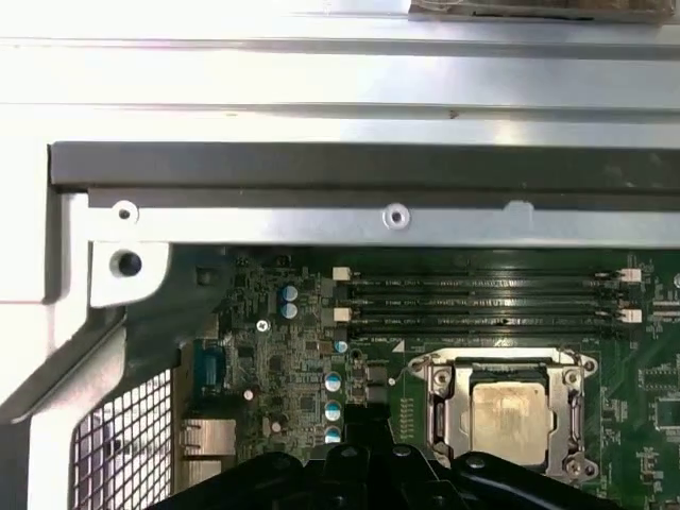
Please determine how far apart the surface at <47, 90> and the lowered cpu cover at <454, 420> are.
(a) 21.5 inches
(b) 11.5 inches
(b) 11.5 inches
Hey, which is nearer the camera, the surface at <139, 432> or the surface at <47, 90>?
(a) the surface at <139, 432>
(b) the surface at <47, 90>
(a) the surface at <139, 432>
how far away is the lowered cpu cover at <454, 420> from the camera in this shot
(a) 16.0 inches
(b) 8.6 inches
(b) 8.6 inches
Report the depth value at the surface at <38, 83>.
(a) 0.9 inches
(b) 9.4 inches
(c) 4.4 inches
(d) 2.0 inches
(b) 9.4 inches
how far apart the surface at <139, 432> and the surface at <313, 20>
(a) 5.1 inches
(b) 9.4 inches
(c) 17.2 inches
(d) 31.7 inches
(b) 9.4 inches
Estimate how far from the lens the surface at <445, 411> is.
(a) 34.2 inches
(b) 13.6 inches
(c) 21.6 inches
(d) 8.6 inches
(d) 8.6 inches
